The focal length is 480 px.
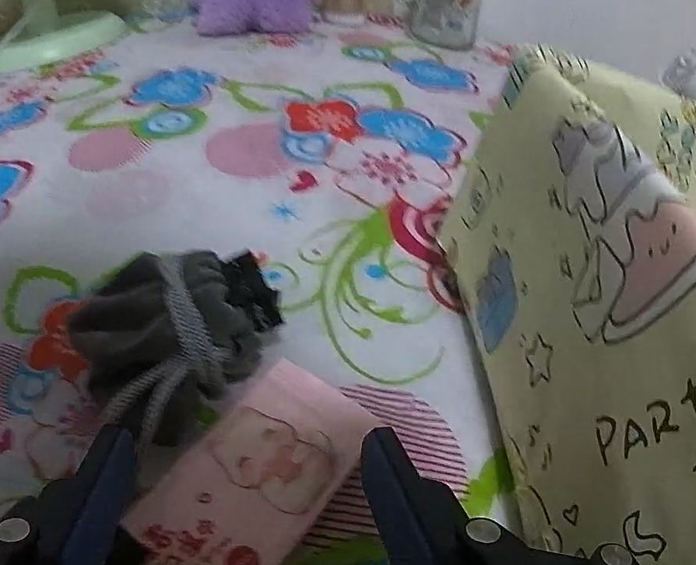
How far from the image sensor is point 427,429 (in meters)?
0.15

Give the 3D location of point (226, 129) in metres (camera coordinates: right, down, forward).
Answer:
(-0.071, -0.095, 0.277)

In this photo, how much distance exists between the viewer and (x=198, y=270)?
0.13m

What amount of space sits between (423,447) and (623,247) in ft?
0.28

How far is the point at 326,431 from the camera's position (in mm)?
135

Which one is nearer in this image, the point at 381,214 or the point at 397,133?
the point at 381,214

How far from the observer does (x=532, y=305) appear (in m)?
0.13

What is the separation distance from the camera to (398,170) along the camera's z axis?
0.26 metres

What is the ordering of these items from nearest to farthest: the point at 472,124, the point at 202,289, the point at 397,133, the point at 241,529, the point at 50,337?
1. the point at 241,529
2. the point at 202,289
3. the point at 50,337
4. the point at 397,133
5. the point at 472,124

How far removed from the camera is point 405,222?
0.23 m

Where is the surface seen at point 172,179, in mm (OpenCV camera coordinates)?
(-89, -55, 232)

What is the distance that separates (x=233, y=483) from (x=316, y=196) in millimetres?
151

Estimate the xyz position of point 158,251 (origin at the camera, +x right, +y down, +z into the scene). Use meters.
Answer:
(-0.080, -0.014, 0.192)

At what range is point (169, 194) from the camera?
222 mm

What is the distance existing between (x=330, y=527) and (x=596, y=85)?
16.3cm

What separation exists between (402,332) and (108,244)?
130 millimetres

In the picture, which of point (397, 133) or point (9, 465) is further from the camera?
point (397, 133)

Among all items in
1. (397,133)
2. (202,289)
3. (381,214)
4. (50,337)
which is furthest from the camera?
(397,133)

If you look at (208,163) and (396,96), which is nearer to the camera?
(208,163)

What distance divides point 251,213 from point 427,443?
0.427ft

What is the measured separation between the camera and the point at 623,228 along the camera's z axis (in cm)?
8.8

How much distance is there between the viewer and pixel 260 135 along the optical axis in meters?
0.28

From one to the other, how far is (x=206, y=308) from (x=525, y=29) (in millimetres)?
672
